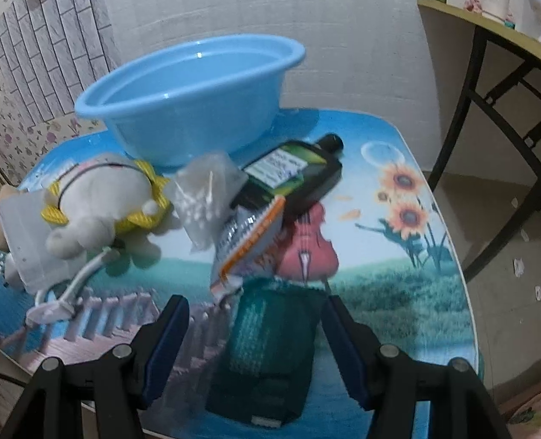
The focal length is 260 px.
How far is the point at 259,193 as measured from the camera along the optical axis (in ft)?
0.60

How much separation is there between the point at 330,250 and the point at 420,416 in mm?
126

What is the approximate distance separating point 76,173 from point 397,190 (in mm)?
264

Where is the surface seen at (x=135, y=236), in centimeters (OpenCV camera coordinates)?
(-11.0, 1.3, 19.3)

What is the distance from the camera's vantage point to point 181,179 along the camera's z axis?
0.14 m

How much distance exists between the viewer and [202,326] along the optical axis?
0.473ft

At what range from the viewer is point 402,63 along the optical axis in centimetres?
60.5

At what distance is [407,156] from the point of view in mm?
248

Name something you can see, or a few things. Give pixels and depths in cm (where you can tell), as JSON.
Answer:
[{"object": "blue plastic basin", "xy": [189, 103]}, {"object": "picture-printed table", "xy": [408, 305], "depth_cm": 14.4}, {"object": "dark green pack", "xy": [267, 352], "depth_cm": 12.5}, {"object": "snack packet", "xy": [254, 242], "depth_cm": 14.5}, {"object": "dark bottle", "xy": [293, 177], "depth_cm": 19.5}, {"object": "side desk", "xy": [513, 37]}]

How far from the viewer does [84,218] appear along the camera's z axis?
0.400ft

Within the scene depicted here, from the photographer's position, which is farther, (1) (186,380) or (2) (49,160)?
(2) (49,160)

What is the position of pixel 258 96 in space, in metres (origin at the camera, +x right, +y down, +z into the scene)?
(-0.009, -0.107, 0.210)

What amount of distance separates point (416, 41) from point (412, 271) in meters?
0.75

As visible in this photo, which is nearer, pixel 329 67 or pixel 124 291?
pixel 124 291

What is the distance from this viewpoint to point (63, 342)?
0.13m

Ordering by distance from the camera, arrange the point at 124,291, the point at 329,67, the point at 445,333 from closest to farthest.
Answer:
the point at 445,333
the point at 124,291
the point at 329,67

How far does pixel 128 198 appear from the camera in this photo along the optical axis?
6.52 inches

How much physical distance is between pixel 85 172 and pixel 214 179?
3.98 inches
